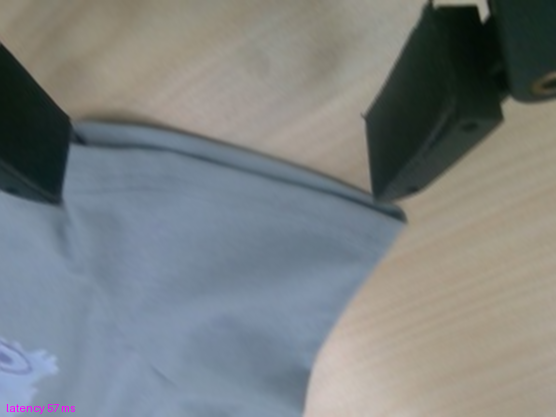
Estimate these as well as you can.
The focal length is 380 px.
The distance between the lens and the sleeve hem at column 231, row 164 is 14.6 cm.
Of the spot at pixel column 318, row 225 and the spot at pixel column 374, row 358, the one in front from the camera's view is the spot at pixel column 318, row 225.
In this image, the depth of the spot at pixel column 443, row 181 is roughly 15.6 cm.
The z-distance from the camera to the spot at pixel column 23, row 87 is 7.5 cm.
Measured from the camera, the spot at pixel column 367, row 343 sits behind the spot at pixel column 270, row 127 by 6.0 cm.
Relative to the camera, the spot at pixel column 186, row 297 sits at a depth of 18.0 cm.
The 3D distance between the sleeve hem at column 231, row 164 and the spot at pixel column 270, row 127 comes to 2.0 cm.
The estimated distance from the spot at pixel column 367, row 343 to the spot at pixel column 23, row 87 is 18.7 cm.
